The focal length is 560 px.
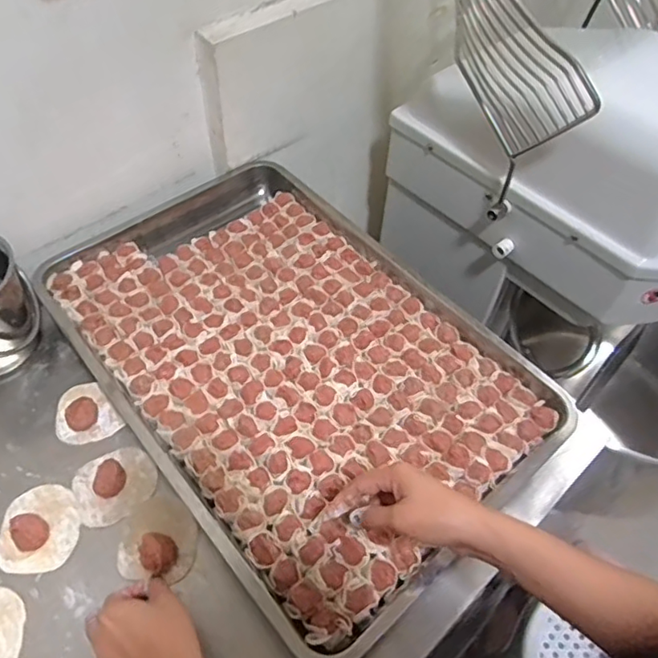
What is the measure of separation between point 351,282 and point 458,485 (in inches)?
11.45

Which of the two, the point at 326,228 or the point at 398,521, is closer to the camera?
the point at 398,521

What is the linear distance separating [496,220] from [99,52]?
1.908 feet

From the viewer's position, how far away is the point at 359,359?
0.679 meters

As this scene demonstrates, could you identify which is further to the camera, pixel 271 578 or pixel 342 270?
pixel 342 270

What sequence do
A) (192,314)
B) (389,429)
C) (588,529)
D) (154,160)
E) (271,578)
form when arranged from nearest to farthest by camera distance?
1. (271,578)
2. (389,429)
3. (192,314)
4. (154,160)
5. (588,529)

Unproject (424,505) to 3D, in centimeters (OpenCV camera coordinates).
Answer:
(7.5, 13.9, 45.2)

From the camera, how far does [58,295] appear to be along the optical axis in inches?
27.65

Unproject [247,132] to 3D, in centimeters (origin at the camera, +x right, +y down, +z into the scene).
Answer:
(-11.9, -28.7, 80.7)

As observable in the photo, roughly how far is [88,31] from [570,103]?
55.3 cm

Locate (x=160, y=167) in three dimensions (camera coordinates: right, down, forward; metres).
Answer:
(-0.239, -0.231, 0.792)

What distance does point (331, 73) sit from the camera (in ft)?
2.701

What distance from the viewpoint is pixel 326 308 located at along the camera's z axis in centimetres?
72.3

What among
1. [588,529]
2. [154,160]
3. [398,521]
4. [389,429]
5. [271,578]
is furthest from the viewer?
[588,529]

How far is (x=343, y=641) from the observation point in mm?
512

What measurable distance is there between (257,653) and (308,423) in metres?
0.221

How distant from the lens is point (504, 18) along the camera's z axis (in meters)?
0.626

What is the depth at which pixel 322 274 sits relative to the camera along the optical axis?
75.3 cm

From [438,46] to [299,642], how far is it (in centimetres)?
92.8

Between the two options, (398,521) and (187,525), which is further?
(187,525)

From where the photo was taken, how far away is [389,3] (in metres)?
0.845

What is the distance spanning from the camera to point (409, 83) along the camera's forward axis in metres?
0.994

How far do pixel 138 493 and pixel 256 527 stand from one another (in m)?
0.138
